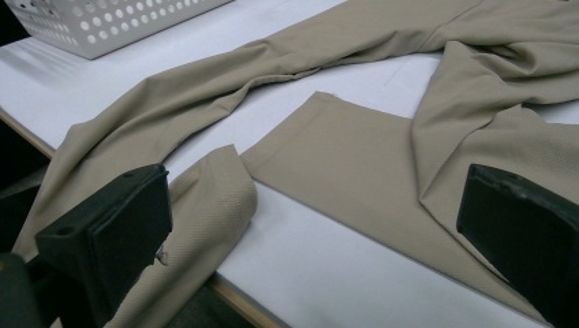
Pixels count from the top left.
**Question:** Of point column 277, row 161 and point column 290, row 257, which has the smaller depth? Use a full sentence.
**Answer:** Of point column 277, row 161 and point column 290, row 257, the lower depth value goes to point column 290, row 257.

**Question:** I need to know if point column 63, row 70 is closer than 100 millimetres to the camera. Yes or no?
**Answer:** no

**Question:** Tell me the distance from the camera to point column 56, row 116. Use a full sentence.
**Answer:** By my estimate, point column 56, row 116 is 275 millimetres from the camera.

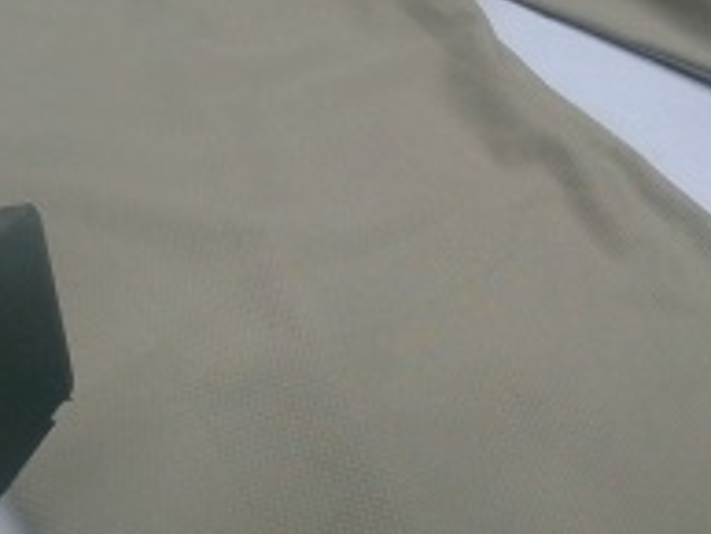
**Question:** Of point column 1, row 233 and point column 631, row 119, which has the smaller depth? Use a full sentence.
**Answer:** Of point column 1, row 233 and point column 631, row 119, the lower depth value goes to point column 1, row 233.

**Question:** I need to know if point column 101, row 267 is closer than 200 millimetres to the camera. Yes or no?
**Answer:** yes

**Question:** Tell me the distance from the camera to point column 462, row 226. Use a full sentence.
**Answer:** By my estimate, point column 462, row 226 is 193 millimetres from the camera.

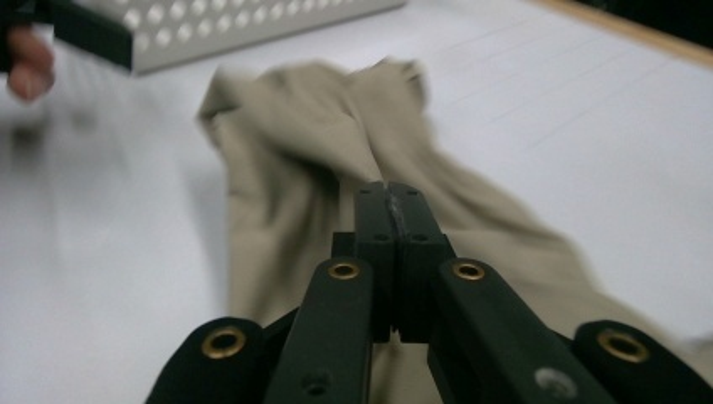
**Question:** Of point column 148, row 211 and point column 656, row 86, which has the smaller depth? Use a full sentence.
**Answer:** Of point column 148, row 211 and point column 656, row 86, the lower depth value goes to point column 148, row 211.

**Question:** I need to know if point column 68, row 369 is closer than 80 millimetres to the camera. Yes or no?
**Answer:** no

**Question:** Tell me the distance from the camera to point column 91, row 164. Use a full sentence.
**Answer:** By my estimate, point column 91, row 164 is 201 millimetres from the camera.

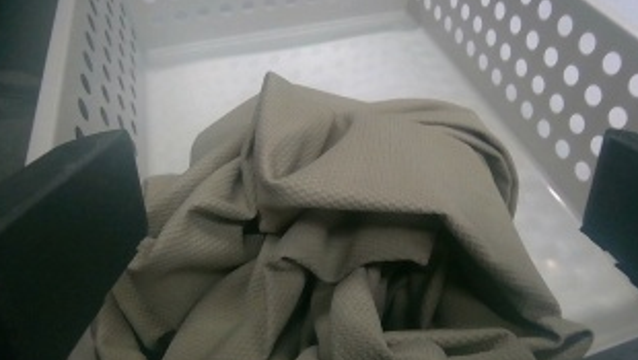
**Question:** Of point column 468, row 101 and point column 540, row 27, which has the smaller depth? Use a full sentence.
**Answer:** Of point column 468, row 101 and point column 540, row 27, the lower depth value goes to point column 540, row 27.

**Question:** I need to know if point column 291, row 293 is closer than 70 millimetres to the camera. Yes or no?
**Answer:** no

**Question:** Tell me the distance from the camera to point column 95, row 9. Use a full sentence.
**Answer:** By my estimate, point column 95, row 9 is 208 millimetres from the camera.

